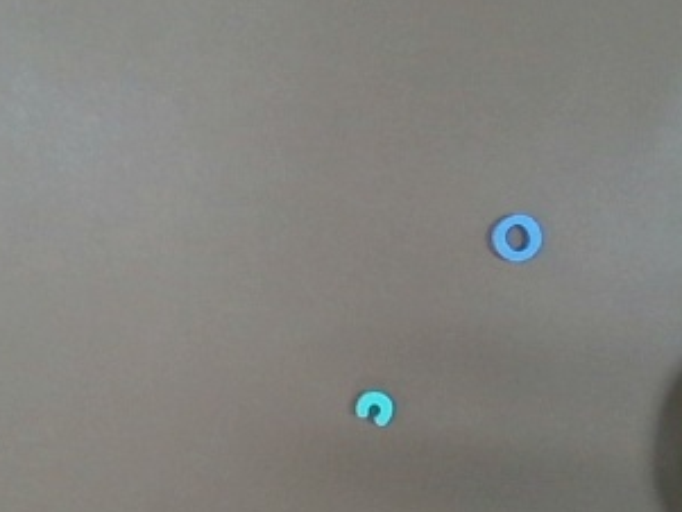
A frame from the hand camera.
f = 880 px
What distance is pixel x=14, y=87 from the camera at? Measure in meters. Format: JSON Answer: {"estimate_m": 0.590}
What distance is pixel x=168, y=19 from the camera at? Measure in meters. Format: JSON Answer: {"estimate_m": 0.600}
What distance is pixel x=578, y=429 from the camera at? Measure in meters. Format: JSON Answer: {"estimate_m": 0.637}
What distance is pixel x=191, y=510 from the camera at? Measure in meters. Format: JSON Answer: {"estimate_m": 0.612}
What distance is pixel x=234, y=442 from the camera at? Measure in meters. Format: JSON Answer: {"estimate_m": 0.613}
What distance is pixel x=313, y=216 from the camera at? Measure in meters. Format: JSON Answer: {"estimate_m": 0.614}
